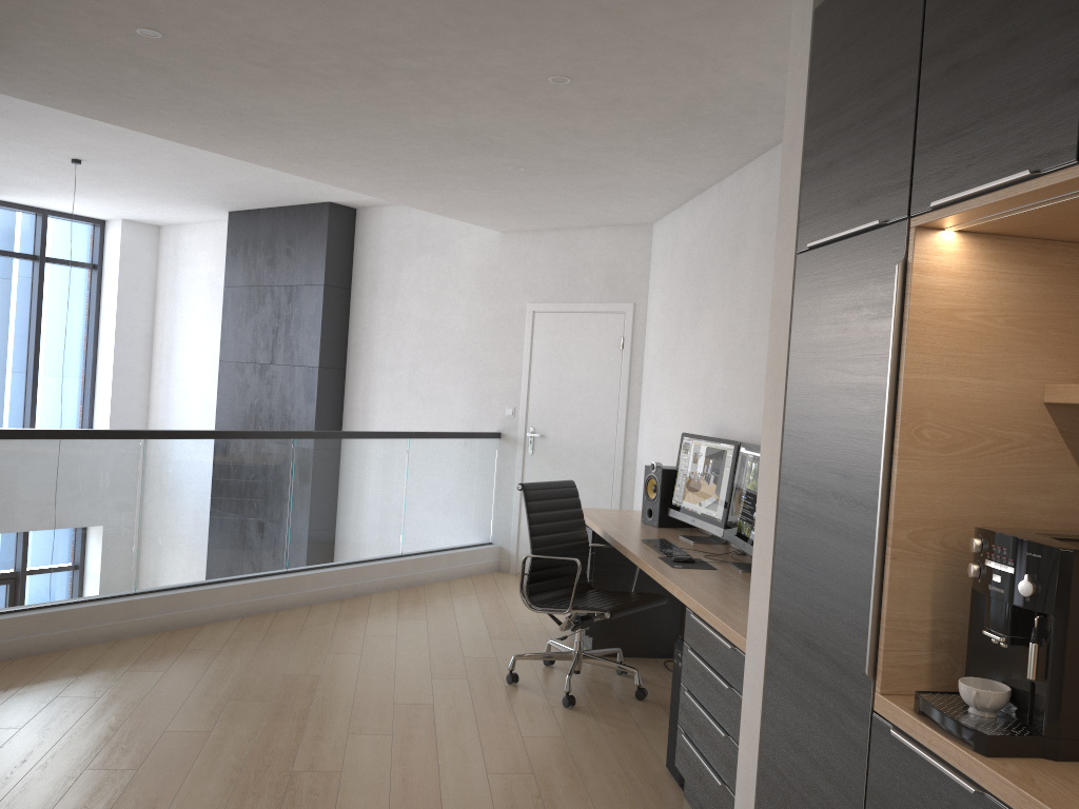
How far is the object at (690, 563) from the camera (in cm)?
408.8
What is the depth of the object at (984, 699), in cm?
184.7
